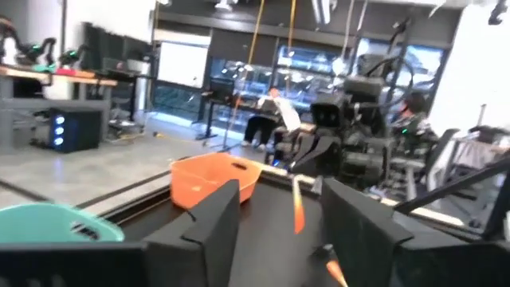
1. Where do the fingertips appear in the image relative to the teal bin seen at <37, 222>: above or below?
above
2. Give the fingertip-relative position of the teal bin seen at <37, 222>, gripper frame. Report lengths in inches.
left: 10.5, then down: 5.1, then forward: 6.0
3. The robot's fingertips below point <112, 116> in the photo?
yes
